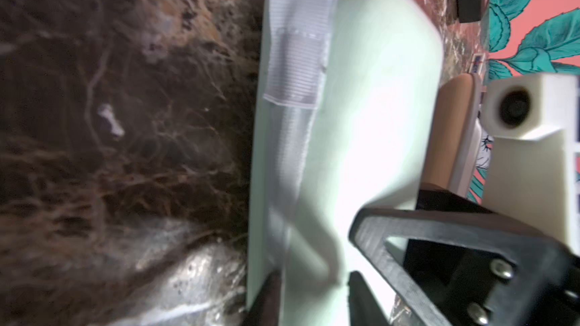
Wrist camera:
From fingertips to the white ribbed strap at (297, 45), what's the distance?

8.7 cm

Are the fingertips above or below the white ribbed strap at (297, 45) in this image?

below

